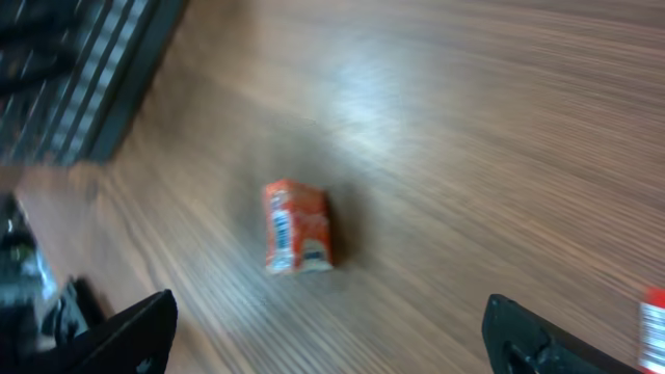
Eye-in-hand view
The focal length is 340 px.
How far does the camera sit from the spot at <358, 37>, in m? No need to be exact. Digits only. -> 0.32
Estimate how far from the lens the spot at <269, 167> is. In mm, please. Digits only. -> 348
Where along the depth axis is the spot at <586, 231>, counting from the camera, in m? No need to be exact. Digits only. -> 0.20
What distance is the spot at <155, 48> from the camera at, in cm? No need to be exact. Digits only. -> 50
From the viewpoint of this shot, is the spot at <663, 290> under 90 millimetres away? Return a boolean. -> False
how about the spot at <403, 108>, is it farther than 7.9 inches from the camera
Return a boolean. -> True
